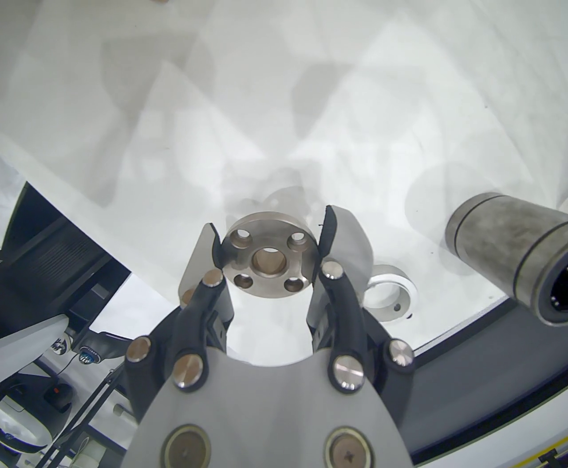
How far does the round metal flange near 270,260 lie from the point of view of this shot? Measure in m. 0.116 m.
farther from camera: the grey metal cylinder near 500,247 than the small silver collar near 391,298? No.
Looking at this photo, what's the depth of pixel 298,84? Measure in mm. 127 mm.
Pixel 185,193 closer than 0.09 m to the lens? No.
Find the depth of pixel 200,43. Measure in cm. 12.5 cm.
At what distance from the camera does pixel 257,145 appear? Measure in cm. 14.2 cm.
